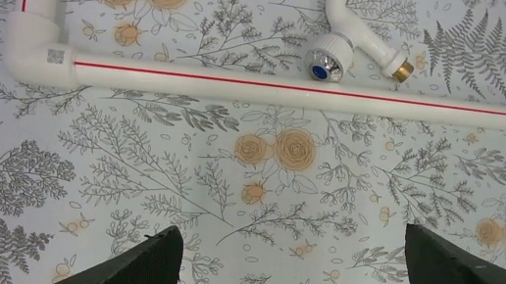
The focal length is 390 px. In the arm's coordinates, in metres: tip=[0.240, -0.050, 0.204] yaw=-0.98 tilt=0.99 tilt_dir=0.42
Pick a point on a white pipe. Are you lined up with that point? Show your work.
White pipe: pixel (37, 60)
Going straight down, the gripper lands at: (241, 232)
Error right in the picture ~ -0.159 m
Error up in the picture ~ 0.132 m
Picture right, in the arm's axes = (cos(yaw), sin(yaw)) = (cos(-0.98), sin(-0.98)) = (0.557, -0.830)
Picture up, in the arm's axes = (-sin(yaw), cos(yaw)) = (0.830, 0.557)
Move = error right * picture right + error up * picture up = -0.159 * (0.557, -0.830) + 0.132 * (0.830, 0.557) = (0.021, 0.205) m
Goal = tip + move = (0.240, -0.050) + (0.021, 0.205) = (0.261, 0.155) m
Distance to move = sqrt(0.021**2 + 0.205**2) = 0.206 m
Lined up (within 0.02 m)? 0.206 >= 0.02, so no
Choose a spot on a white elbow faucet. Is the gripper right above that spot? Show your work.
White elbow faucet: pixel (329, 57)
Going straight down, the gripper lands at: (241, 232)
Error right in the picture ~ 0.070 m
Error up in the picture ~ 0.149 m
Picture right, in the arm's axes = (cos(yaw), sin(yaw)) = (cos(-0.98), sin(-0.98)) = (0.557, -0.830)
Picture up, in the arm's axes = (-sin(yaw), cos(yaw)) = (0.830, 0.557)
Move = error right * picture right + error up * picture up = 0.070 * (0.557, -0.830) + 0.149 * (0.830, 0.557) = (0.163, 0.025) m
Goal = tip + move = (0.240, -0.050) + (0.163, 0.025) = (0.403, -0.025) m
Distance to move = sqrt(0.163**2 + 0.025**2) = 0.165 m
Lined up (within 0.02 m)? 0.165 >= 0.02, so no
